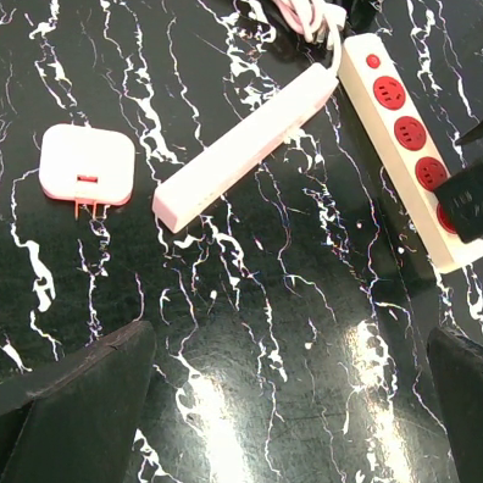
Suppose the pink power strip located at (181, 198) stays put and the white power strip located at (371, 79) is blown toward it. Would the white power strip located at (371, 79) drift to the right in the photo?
No.

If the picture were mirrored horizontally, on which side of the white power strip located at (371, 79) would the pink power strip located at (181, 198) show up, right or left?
Right.

